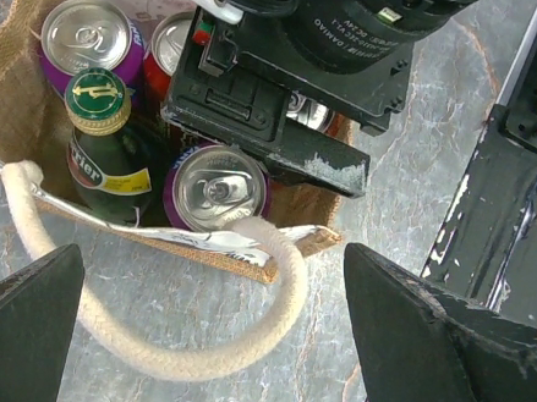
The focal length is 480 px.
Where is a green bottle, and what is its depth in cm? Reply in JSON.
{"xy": [119, 160], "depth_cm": 25.8}
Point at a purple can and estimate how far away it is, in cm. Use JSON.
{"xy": [86, 32], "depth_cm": 28.7}
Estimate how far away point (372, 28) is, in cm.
15.9
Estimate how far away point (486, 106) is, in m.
0.433
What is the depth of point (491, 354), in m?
0.070
